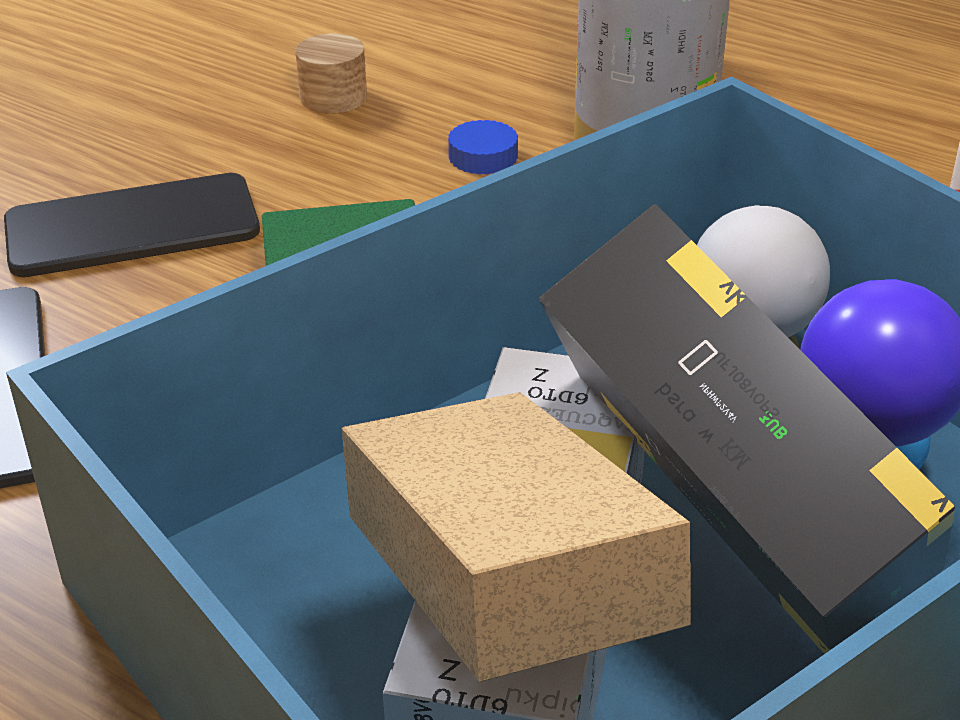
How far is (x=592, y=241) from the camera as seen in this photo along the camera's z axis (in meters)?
0.747

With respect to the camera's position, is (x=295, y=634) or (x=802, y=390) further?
(x=295, y=634)

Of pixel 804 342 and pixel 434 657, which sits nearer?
pixel 434 657

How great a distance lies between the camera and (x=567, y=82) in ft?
3.324

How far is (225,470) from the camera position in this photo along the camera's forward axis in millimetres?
664

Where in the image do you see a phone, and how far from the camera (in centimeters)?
(129,224), 86.0 centimeters

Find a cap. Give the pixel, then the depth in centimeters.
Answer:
[483,146], 91.6 centimeters

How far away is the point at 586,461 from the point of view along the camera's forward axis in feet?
1.677

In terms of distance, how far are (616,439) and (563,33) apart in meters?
0.537

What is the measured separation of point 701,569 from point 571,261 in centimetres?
18.1

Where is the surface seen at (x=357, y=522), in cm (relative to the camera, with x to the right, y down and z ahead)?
(-4.7, 6.2, 55.7)

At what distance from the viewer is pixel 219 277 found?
2.725 ft

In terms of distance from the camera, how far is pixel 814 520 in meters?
0.508

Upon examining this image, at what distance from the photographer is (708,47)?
0.842 meters

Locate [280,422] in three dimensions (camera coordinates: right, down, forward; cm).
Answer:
(-9.2, 2.9, 67.1)

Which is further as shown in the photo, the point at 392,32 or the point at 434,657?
the point at 392,32

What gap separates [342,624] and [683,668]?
0.145m

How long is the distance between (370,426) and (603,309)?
0.099m

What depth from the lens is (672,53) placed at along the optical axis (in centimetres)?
83.2
